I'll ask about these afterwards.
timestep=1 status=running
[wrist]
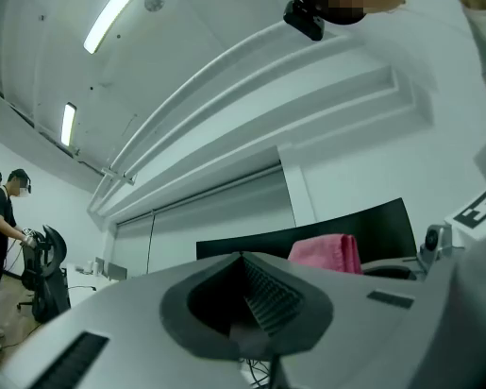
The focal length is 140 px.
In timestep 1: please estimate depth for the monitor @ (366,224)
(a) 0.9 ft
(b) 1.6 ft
a
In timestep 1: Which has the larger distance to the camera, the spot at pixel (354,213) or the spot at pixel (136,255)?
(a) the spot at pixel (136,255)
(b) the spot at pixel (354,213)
a
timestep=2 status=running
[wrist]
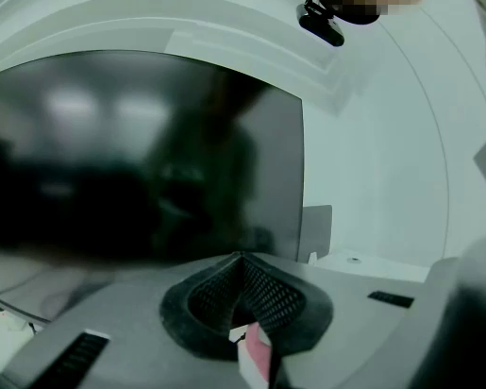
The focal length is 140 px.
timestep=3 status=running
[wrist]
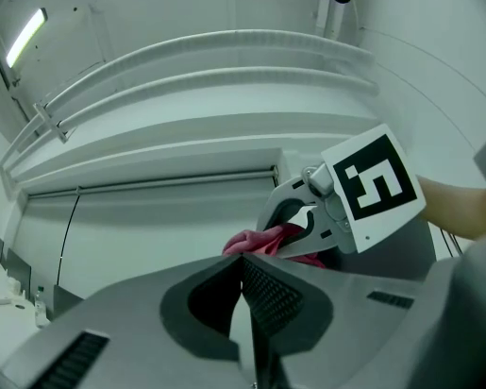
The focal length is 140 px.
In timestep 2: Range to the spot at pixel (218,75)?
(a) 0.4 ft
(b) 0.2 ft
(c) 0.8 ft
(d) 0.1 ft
a
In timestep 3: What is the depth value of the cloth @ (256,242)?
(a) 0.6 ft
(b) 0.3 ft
a
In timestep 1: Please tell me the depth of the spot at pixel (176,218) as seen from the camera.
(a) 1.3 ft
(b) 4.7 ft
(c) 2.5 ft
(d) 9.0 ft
b
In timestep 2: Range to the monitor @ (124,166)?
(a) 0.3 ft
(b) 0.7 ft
a
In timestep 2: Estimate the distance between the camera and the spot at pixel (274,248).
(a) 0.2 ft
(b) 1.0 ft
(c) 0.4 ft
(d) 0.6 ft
d
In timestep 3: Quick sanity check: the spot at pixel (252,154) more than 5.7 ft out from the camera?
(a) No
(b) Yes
a
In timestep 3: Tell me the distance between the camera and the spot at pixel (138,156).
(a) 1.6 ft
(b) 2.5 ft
b
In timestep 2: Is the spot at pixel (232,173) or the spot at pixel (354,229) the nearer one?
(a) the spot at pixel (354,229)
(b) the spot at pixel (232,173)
b
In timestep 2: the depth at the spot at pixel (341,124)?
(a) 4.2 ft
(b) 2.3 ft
b
